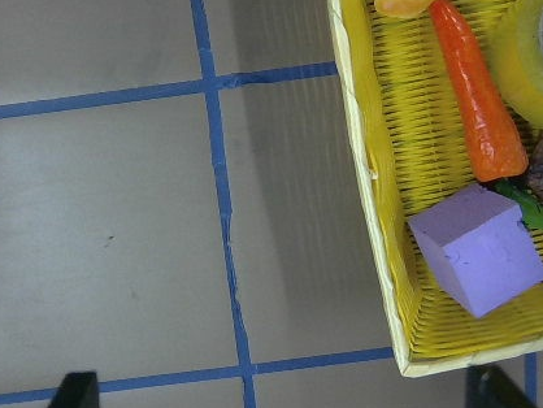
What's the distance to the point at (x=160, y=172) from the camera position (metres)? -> 0.456
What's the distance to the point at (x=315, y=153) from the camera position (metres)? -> 0.461
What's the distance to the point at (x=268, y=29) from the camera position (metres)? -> 0.432
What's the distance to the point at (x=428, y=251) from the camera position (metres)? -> 0.448
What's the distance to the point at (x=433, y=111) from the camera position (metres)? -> 0.451
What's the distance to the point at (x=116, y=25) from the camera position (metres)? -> 0.423
